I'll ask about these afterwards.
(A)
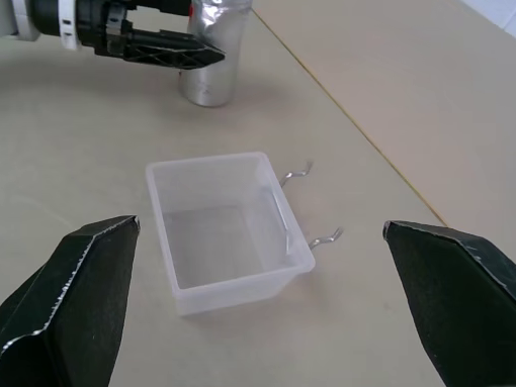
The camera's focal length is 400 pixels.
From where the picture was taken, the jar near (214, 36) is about 30.3 centimeters away.
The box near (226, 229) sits 26.0 centimeters from the camera.
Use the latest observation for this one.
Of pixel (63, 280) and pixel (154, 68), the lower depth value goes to pixel (63, 280).
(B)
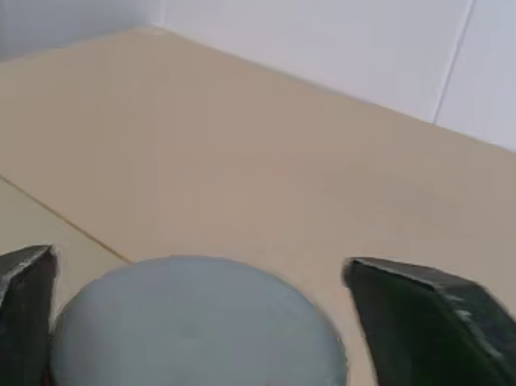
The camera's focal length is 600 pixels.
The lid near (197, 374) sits 8.0 centimeters from the camera.
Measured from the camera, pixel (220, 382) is 8.0 centimeters away.
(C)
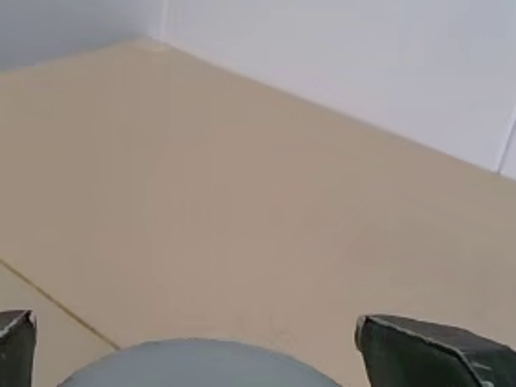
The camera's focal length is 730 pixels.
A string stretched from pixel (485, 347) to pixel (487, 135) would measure 57.1 centimeters.
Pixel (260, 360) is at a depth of 9.0 centimeters.
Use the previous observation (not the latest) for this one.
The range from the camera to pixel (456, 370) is 7.4 centimeters.
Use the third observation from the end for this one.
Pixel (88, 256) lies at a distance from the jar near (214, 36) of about 26.8 centimeters.
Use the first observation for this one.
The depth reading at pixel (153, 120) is 31.3 centimeters.
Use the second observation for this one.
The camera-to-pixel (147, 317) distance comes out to 8.8 centimeters.
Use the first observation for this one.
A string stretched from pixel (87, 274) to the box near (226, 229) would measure 19.2 centimeters.
